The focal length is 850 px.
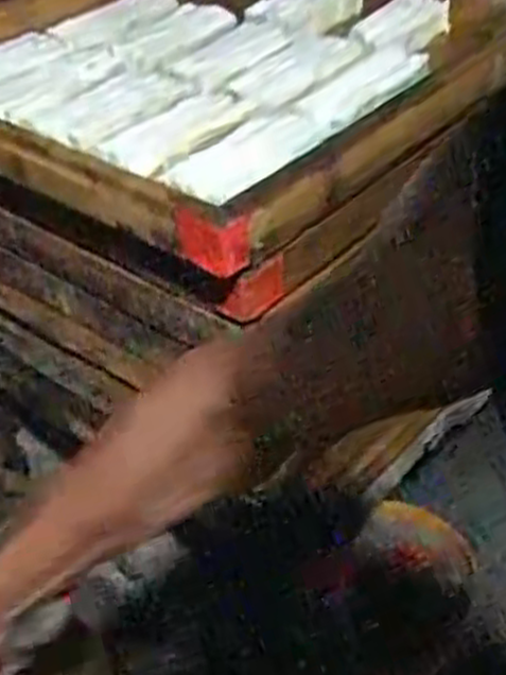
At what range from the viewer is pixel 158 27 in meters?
1.066

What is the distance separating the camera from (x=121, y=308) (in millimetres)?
860

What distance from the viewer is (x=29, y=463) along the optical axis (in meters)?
1.113

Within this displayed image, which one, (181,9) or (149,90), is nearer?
(149,90)

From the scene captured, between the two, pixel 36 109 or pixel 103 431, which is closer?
pixel 36 109

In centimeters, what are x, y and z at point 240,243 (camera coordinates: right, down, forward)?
(-1.1, -7.7, 70.7)

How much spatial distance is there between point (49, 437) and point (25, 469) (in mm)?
61

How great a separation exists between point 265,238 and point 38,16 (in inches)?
25.79

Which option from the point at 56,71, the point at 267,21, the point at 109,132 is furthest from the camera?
the point at 267,21

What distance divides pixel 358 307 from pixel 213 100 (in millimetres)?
293

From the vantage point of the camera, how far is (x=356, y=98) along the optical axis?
891 mm

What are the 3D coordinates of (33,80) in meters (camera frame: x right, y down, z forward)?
(-0.251, -0.293, 0.969)

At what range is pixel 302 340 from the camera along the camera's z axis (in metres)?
0.801

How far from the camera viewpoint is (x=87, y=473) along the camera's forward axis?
1128mm

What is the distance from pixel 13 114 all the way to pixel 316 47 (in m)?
0.365

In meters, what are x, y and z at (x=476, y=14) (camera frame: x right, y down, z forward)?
(0.285, -0.413, 1.134)

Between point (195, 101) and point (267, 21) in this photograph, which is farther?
point (267, 21)

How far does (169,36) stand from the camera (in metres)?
1.043

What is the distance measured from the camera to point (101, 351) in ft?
3.105

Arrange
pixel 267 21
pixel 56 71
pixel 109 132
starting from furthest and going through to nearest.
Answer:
1. pixel 267 21
2. pixel 56 71
3. pixel 109 132

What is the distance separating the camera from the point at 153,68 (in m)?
0.969

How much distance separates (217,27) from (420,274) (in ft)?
1.582

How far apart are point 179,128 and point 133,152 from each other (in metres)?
0.079
